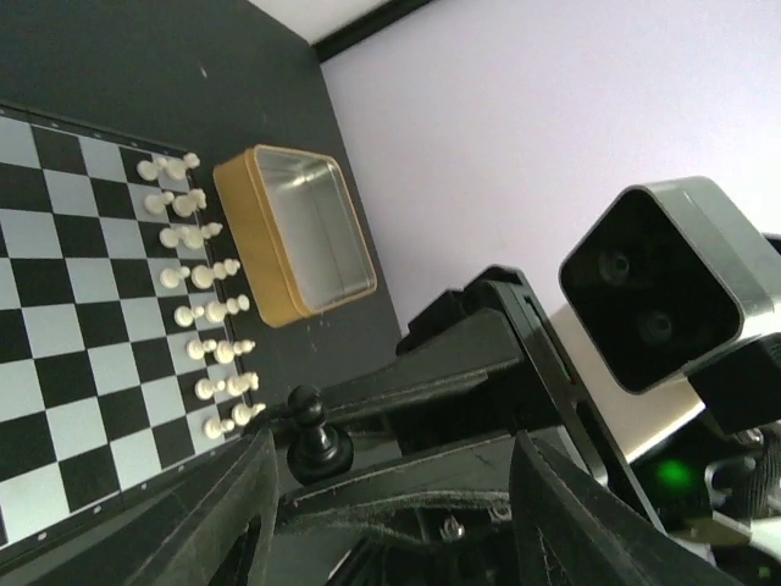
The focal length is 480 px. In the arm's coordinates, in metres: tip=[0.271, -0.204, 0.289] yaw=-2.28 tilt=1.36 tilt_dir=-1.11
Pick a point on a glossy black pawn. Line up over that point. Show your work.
Glossy black pawn: pixel (321, 452)
Spot straight below the gripper: (395, 461)
Error right in the picture ≈ 0.001 m
Error up in the picture ≈ 0.006 m
Picture right, in the arm's axes = (cos(yaw), sin(yaw)) = (cos(-2.28), sin(-2.28)) = (-0.651, -0.759)
Picture up, in the arm's axes = (-sin(yaw), cos(yaw)) = (0.759, -0.651)
Move = error right × picture right + error up × picture up = 0.001 × (-0.651, -0.759) + 0.006 × (0.759, -0.651) = (0.004, -0.005) m
New position = tip + move = (0.271, -0.204) + (0.004, -0.005) = (0.275, -0.209) m
Distance to move = √(0.004² + (-0.005)²) = 0.006 m
Lined up before the move (within 0.02 m)? 0.006 < 0.02, so yes
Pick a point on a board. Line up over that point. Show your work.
Board: pixel (104, 415)
Spot straight below the gripper: (395, 461)
Error right in the picture ≈ 0.078 m (measured in the arm's xy plane; from this camera angle, the point appears left of the landing spot)
Error up in the picture ≈ 0.097 m
Picture right, in the arm's axes = (cos(yaw), sin(yaw)) = (cos(-2.28), sin(-2.28)) = (-0.651, -0.759)
Picture up, in the arm's axes = (-sin(yaw), cos(yaw)) = (0.759, -0.651)
Move = error right × picture right + error up × picture up = 0.078 × (-0.651, -0.759) + 0.097 × (0.759, -0.651) = (0.023, -0.122) m
New position = tip + move = (0.271, -0.204) + (0.023, -0.122) = (0.294, -0.326) m
Distance to move = √(0.023² + (-0.122)²) = 0.124 m
Lined up before the move (within 0.02 m)? 0.124 ≥ 0.02, so no
